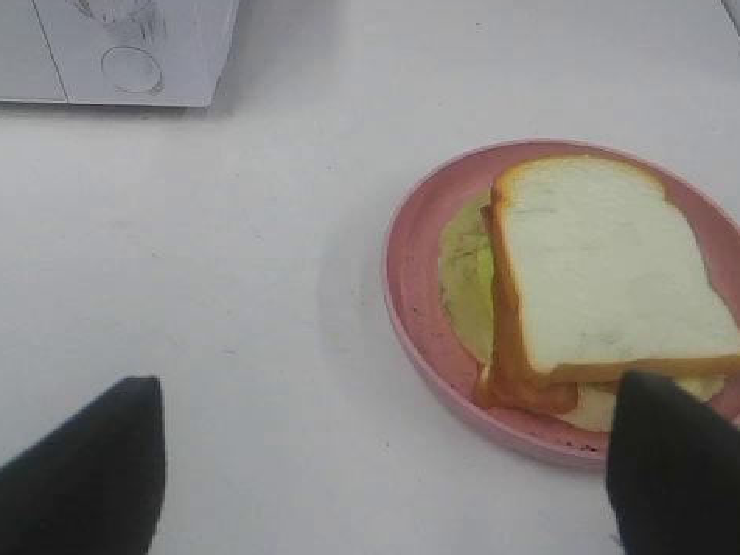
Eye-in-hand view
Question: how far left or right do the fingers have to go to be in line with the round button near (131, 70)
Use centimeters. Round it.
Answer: 15 centimeters to the left

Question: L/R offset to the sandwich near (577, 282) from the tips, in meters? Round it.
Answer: 0.10 meters to the right

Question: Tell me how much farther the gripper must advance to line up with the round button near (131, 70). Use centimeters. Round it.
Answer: 40 centimeters

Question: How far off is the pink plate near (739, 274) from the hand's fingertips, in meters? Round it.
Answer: 0.36 meters

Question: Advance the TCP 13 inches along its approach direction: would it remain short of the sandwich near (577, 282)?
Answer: no

